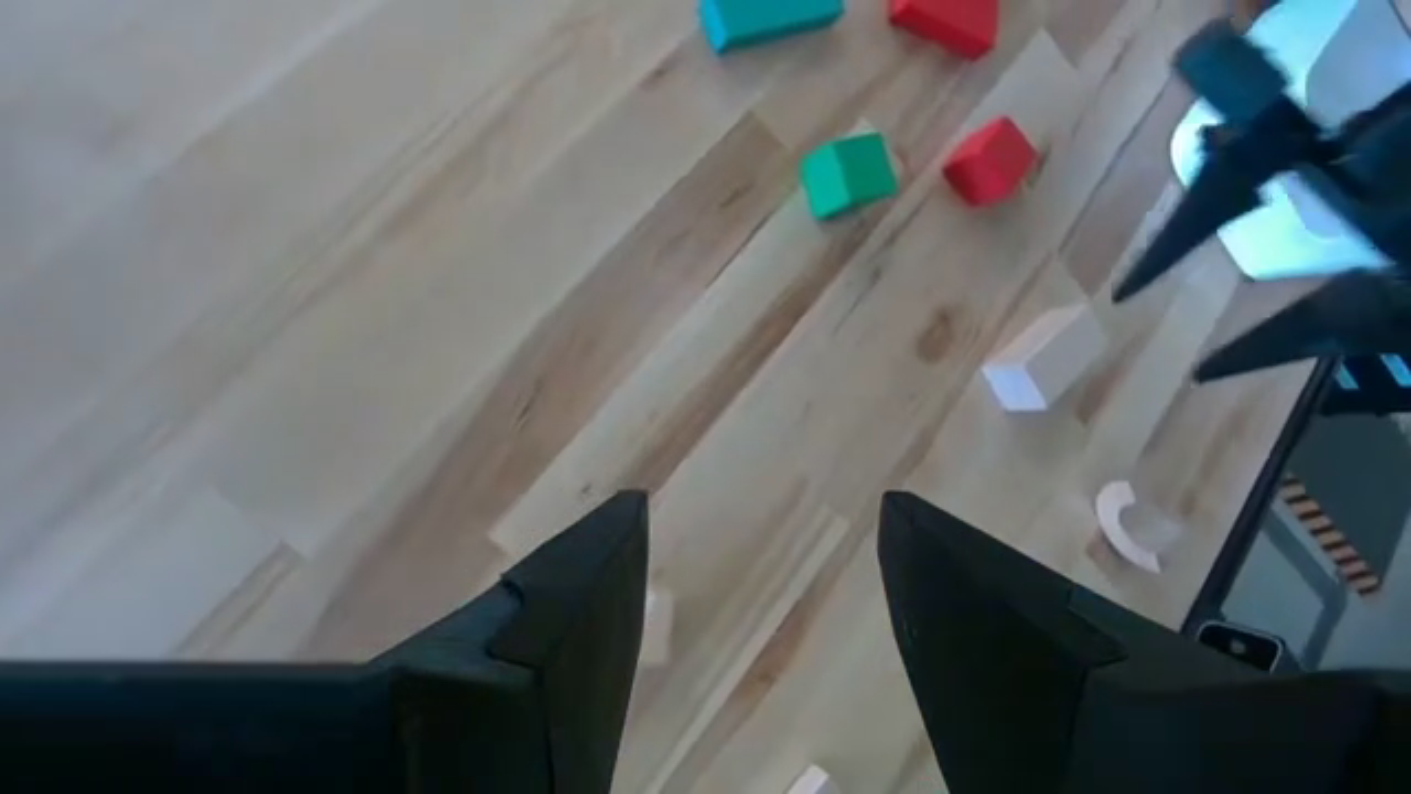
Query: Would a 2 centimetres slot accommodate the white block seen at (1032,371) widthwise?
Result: No.
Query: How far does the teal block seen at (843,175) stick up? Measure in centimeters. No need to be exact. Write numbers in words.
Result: Three centimetres.
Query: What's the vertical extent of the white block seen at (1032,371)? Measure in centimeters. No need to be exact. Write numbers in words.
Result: Three centimetres.
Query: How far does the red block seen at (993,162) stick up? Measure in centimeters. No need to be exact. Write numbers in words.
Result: Three centimetres.
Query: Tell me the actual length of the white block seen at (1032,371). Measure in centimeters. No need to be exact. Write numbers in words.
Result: Seven centimetres.
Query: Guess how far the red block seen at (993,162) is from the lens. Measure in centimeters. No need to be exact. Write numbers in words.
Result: Thirty-seven centimetres.
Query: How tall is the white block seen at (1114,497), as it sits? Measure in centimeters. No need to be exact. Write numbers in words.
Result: Two centimetres.
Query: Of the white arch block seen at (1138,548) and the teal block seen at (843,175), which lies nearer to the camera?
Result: The teal block.
